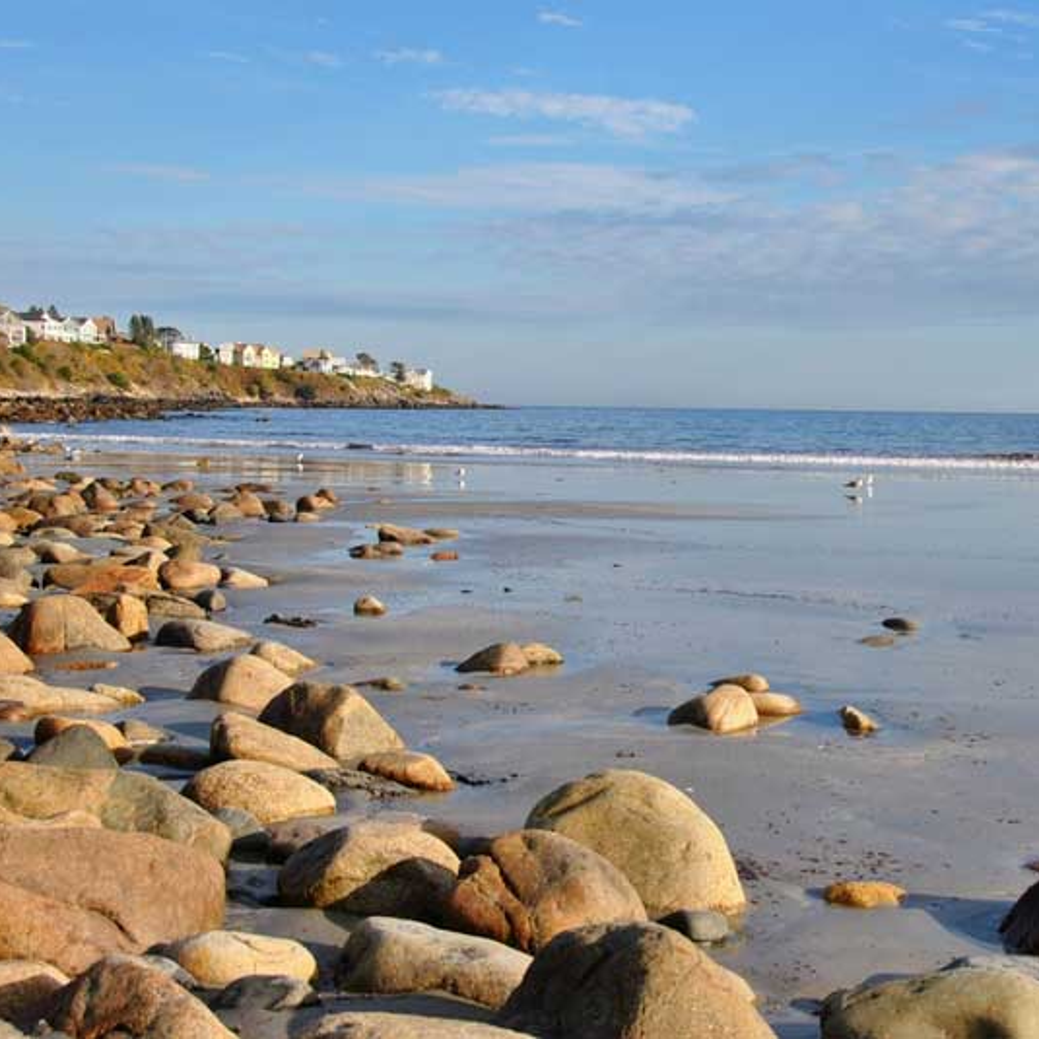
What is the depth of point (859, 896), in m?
6.06
